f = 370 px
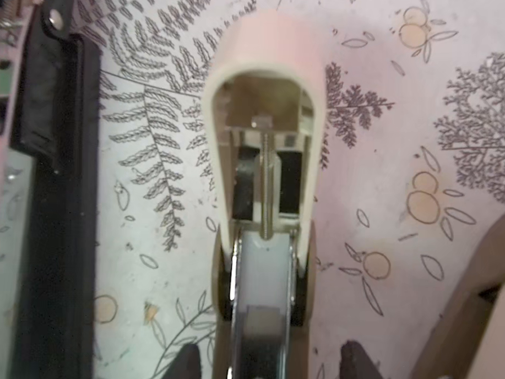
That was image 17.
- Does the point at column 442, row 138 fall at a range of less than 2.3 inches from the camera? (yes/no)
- No
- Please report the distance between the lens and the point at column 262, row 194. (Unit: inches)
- The point at column 262, row 194 sits about 3.4 inches away.
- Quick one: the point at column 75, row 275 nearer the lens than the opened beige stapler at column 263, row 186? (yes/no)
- No
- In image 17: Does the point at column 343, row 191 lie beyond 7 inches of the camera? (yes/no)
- No
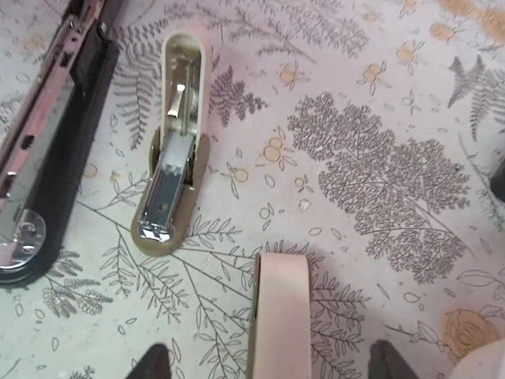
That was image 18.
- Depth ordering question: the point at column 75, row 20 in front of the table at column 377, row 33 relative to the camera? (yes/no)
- Yes
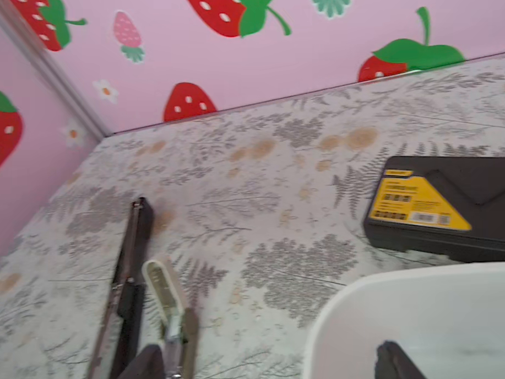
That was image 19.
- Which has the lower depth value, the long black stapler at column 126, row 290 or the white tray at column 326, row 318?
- Should be the white tray.
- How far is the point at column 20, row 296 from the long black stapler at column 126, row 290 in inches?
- I get 9.9 inches.
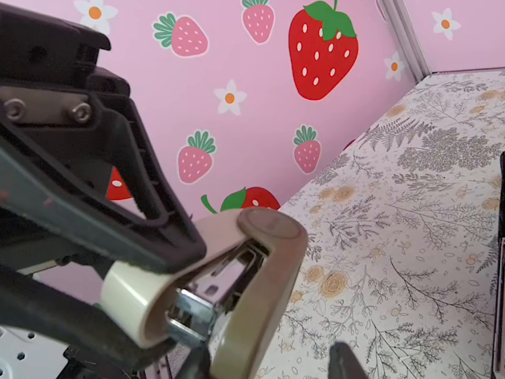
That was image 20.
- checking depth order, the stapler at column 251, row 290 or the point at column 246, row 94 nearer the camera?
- The stapler at column 251, row 290 is nearer the lens.
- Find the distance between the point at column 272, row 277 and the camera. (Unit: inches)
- Around 4.3 inches.
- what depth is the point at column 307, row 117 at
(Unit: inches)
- Estimated at 30.1 inches.
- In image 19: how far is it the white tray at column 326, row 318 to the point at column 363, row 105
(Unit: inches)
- Straight line: 12.8 inches.
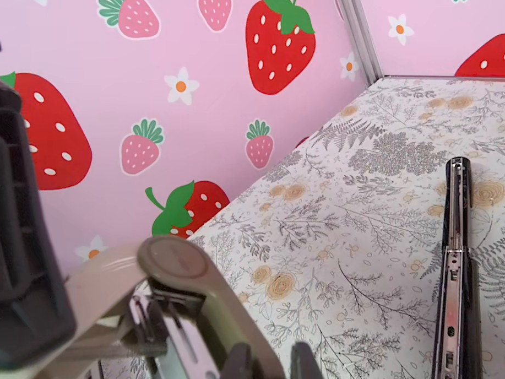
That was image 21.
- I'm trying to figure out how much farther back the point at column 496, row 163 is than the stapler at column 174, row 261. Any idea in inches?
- Around 12.9 inches deeper.
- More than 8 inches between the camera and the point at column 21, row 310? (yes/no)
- No
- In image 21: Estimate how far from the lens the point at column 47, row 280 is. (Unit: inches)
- The point at column 47, row 280 sits about 3.5 inches away.
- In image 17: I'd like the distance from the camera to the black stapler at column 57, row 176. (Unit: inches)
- Estimated at 4.6 inches.
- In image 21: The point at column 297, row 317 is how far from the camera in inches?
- About 16.8 inches.
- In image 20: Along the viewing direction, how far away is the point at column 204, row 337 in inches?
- That's 3.8 inches.
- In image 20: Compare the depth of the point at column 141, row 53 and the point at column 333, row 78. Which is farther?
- The point at column 333, row 78 is further away.
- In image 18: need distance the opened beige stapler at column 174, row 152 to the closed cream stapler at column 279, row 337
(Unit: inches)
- roughly 4.0 inches
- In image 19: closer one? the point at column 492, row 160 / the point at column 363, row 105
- It looks like the point at column 492, row 160 is nearer.
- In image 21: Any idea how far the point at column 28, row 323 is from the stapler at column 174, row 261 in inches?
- Around 1.9 inches.
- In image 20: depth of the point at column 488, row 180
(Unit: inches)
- Depth: 17.9 inches.
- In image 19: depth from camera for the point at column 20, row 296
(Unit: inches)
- The depth is 22.5 inches.
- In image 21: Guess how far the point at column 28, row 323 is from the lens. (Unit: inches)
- The depth is 3.2 inches.
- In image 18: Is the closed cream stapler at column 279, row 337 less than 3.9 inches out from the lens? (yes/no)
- No
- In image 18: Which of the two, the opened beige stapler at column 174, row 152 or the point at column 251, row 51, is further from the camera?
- The farther one is the point at column 251, row 51.
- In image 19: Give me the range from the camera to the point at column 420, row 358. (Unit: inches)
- The point at column 420, row 358 sits about 10.1 inches away.
